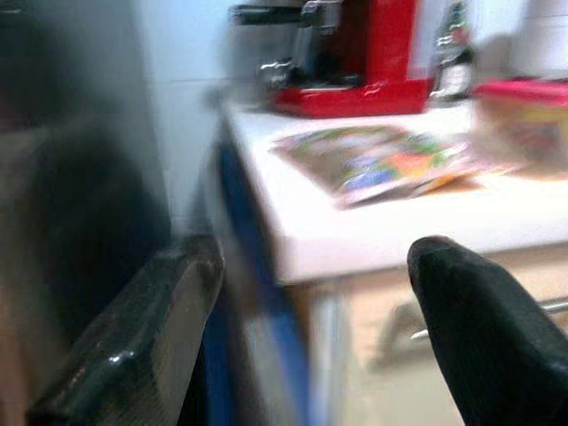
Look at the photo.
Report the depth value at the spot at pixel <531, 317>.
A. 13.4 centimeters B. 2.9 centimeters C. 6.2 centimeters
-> C.
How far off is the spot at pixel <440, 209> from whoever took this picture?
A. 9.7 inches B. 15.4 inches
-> A.
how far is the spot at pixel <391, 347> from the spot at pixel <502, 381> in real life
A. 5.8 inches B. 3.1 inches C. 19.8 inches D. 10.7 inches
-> D.
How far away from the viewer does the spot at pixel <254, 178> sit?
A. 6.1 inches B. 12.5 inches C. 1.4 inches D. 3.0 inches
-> B.
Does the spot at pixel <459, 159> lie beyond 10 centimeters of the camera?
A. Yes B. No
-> A.
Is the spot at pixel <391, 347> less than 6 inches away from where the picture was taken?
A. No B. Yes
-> A.
